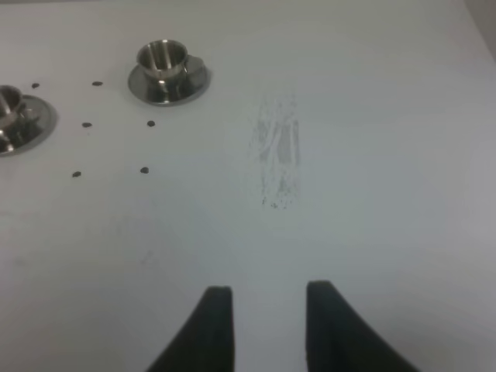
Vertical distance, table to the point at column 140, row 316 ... 0.0 cm
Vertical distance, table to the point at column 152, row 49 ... 3.6 cm
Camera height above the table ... 34.5 cm
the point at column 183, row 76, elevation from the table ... 2.1 cm
